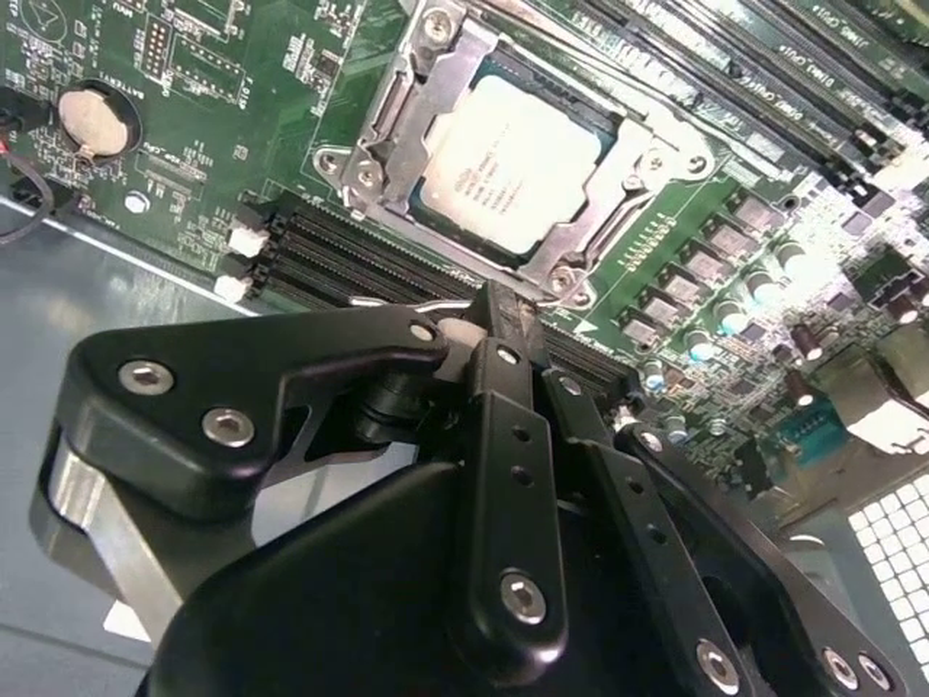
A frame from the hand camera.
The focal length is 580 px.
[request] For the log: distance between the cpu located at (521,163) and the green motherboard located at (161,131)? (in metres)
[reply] 0.112 m.
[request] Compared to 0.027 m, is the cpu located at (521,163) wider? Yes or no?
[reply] Yes.
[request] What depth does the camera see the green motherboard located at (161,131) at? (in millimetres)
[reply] 177 mm.
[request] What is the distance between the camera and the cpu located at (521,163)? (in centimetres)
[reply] 16.5 cm.
